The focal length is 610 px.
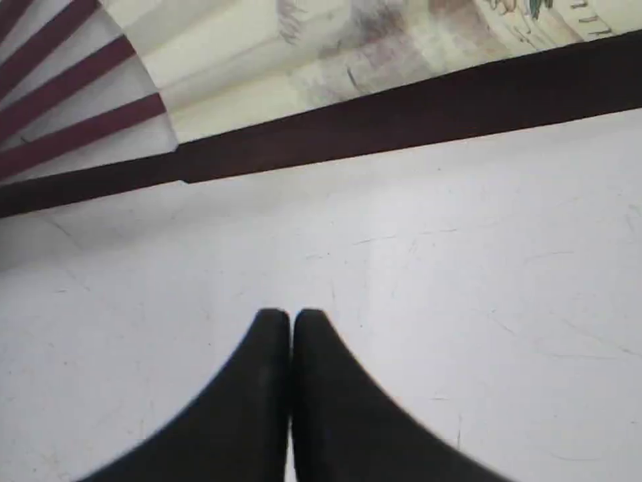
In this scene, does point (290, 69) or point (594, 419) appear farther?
point (594, 419)

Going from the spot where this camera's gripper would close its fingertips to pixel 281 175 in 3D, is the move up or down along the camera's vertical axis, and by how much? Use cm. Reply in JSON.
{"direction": "up", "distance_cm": 4.7}

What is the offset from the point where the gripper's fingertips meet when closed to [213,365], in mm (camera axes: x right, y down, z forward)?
(-33, 22, 101)

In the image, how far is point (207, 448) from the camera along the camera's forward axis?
2.67 inches

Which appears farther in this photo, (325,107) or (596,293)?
(596,293)

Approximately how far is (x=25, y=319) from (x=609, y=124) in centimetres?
22.6

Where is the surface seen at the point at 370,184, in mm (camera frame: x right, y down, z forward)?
(18, -21, 223)

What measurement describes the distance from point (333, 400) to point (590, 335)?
190 mm

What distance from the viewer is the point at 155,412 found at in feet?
0.731

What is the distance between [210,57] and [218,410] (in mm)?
143

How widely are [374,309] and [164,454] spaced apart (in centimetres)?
16.7

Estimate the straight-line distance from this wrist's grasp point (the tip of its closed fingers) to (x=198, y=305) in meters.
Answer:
0.106

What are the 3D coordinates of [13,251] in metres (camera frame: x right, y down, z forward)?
(-0.109, 0.004, 0.211)

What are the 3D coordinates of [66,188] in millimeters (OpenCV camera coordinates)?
(-80, -17, 187)

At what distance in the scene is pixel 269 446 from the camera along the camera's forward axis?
6.9cm

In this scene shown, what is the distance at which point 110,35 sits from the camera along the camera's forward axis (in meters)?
0.191

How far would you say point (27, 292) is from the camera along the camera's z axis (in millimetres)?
213

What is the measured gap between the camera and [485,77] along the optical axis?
8.48 inches

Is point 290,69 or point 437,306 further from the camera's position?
point 437,306

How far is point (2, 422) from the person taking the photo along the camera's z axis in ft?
0.710

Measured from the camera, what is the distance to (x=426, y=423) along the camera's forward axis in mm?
237

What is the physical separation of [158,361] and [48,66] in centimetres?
10.8

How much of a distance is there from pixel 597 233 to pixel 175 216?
6.24 inches

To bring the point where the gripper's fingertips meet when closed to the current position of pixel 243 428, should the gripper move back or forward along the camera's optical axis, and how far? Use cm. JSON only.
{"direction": "back", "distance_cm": 4.9}

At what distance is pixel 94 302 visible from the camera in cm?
21.6
